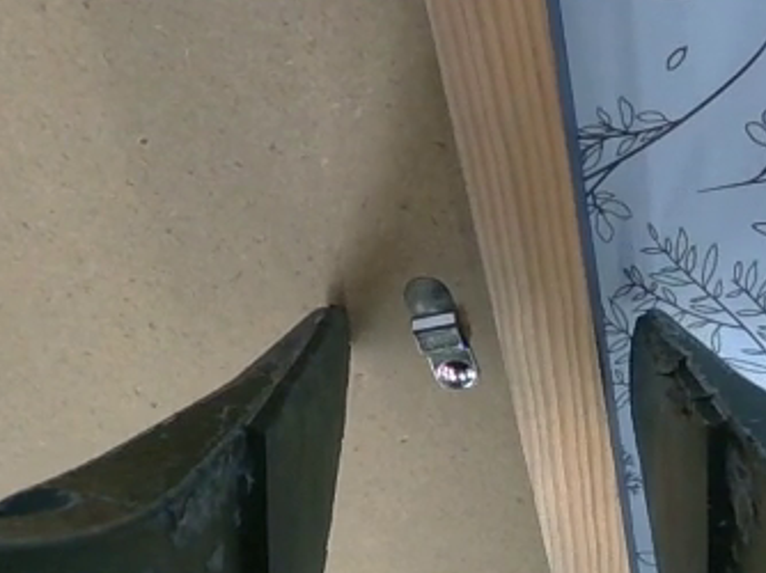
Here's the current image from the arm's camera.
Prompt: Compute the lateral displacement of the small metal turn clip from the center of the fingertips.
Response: 8 millimetres to the left

